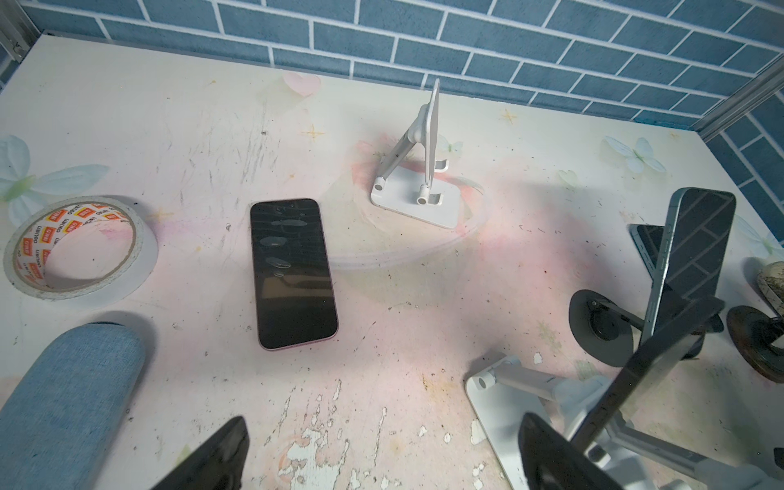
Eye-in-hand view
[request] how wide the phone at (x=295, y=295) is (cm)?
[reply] I'd estimate 7.1 cm.
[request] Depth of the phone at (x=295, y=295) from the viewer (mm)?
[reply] 265 mm.
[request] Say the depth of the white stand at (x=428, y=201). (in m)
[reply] The camera is 0.313 m from the white stand at (x=428, y=201).
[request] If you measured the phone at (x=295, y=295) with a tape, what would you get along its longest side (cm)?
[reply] I'd guess 14.6 cm.
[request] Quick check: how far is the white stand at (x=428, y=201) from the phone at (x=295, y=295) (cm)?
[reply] approx 17.3 cm
